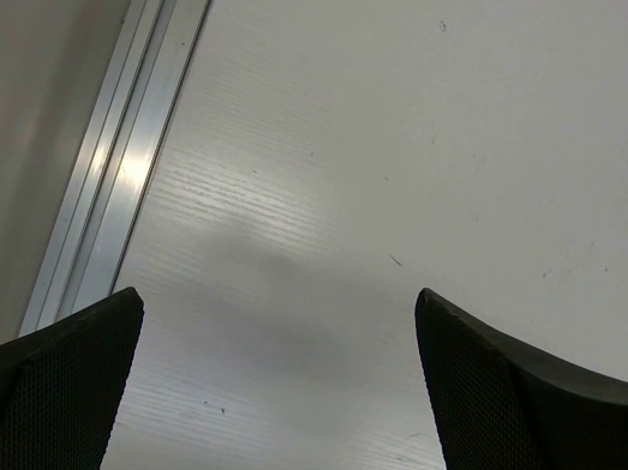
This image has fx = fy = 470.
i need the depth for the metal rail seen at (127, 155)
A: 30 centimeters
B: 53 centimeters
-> A: 30 centimeters
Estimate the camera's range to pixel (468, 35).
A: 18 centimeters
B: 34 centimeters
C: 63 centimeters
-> B: 34 centimeters
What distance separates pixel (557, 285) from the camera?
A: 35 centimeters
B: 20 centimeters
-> A: 35 centimeters
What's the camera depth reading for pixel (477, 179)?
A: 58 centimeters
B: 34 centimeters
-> B: 34 centimeters
